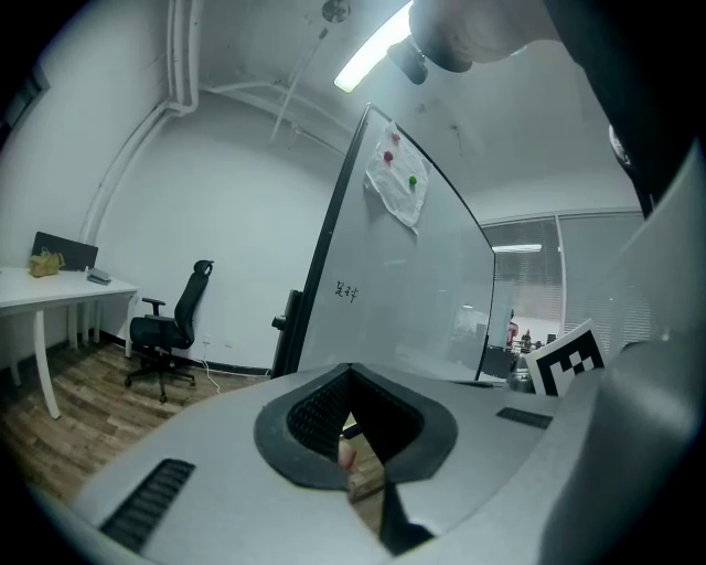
please estimate depth for point (259, 316)
(Unit: m) Return JSON.
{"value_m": 1.80}

what is distance of point (397, 290) to the camera
(Unit: m) Return JSON.
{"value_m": 0.39}

Need depth of point (216, 185) from the camera. (Unit: m) Return JSON.
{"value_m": 1.42}

Determine whether point (425, 158) is positioned farther from the camera than point (343, 185). Return JSON.
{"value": true}

